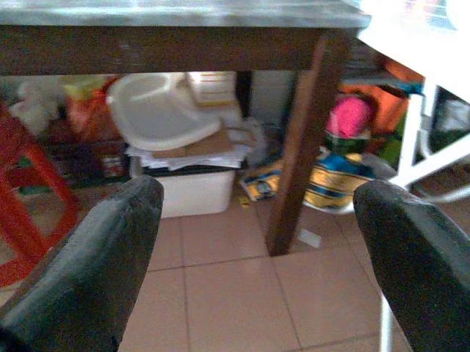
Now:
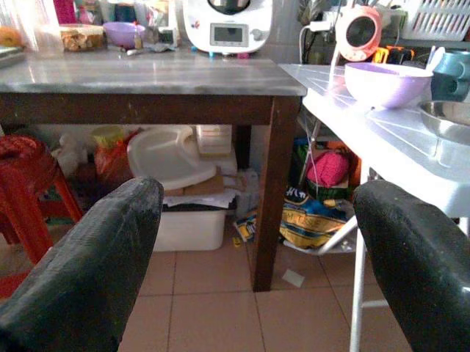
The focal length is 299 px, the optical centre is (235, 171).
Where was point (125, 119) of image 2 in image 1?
[118, 65]
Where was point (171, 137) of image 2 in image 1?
[159, 83]
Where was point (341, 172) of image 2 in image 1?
[363, 121]
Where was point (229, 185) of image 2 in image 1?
[236, 140]
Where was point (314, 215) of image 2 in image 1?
[338, 172]
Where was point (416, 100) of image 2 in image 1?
out of view
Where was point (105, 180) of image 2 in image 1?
[85, 139]
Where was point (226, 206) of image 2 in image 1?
[237, 166]
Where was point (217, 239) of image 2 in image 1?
[224, 201]
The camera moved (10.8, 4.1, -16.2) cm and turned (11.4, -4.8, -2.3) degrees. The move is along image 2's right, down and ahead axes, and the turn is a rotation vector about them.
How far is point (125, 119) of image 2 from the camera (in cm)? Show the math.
Same point in image 1: (118, 65)
Lens distortion: small
With the camera's turn undone = (118, 65) rotated by (-11.4, 4.8, 2.3) degrees = (154, 127)
Shift in x = 154 − 125 = 29 px
Pixels from centre = 154 − 235 = -81 px
Depth = (focal length × move right − pixels from centre × move ahead) / shift = (299 × 10.8 − (-81) × (-16.2)) / 29 = (3229.2 − 1312.2) / 29 = 1917 / 29 = 66.1 cm
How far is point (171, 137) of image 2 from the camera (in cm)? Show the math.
Same point in image 1: (159, 83)
Lens distortion: small
With the camera's turn undone = (159, 83) rotated by (-11.4, 4.8, 2.3) degrees = (190, 143)
Shift in x = 190 − 171 = 19 px
Pixels from centre = 190 − 235 = -45 px
Depth = (focal length × move right − pixels from centre × move ahead) / shift = (299 × 10.8 − (-45) × (-16.2)) / 19 = (3229.2 − 729) / 19 = 2500.2 / 19 = 131.6 cm
